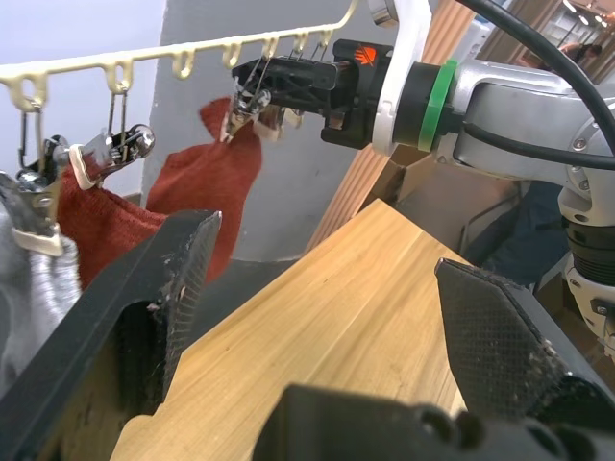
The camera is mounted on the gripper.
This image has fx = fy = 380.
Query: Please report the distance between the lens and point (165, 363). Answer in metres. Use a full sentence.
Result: From the viewpoint of this photo, point (165, 363) is 0.066 metres away.
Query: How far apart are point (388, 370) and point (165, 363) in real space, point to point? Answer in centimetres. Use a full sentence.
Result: The distance from point (388, 370) to point (165, 363) is 40.9 centimetres.
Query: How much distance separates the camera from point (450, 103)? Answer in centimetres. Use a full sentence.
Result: Point (450, 103) appears at a camera distance of 19.0 centimetres.
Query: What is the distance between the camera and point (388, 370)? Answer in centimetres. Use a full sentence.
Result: In this image, the depth of point (388, 370) is roughly 43.3 centimetres.
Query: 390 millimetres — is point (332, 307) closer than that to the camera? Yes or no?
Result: no
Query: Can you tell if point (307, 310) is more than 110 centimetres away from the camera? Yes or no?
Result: no
